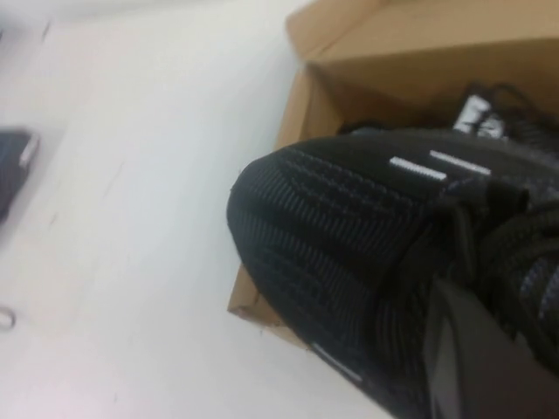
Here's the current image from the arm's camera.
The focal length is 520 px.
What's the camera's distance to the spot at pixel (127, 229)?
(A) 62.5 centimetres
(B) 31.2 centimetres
(A)
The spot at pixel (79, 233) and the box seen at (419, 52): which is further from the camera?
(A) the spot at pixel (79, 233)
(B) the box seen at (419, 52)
(A)
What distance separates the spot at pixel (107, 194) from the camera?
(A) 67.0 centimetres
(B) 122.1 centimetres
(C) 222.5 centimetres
(A)
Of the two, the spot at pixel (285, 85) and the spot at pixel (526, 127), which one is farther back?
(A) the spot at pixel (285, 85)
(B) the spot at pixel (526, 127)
(A)
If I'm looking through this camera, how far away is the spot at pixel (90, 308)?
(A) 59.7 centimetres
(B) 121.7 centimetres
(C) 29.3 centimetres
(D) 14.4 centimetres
(A)
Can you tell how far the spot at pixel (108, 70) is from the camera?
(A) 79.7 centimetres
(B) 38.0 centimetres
(A)
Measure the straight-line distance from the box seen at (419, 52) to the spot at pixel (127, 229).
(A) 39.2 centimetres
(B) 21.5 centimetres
(A)
